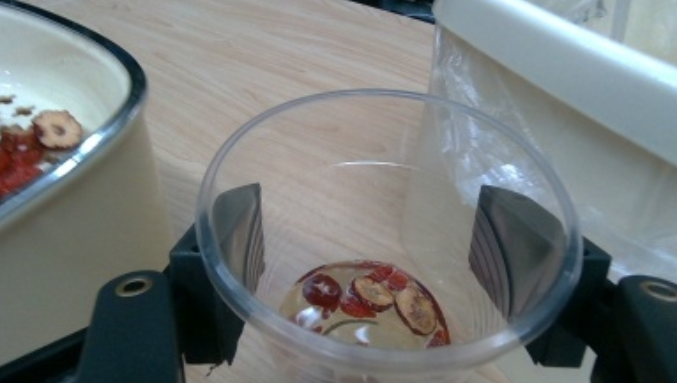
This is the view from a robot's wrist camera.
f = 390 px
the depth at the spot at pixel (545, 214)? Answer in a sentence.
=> Its depth is about 8.7 cm.
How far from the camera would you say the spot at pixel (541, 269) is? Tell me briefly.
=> Maybe 8.3 cm.
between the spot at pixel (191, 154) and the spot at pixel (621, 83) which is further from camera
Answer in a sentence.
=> The spot at pixel (191, 154) is the more distant one.
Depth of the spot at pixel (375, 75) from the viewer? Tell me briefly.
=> About 37.3 cm from the camera.
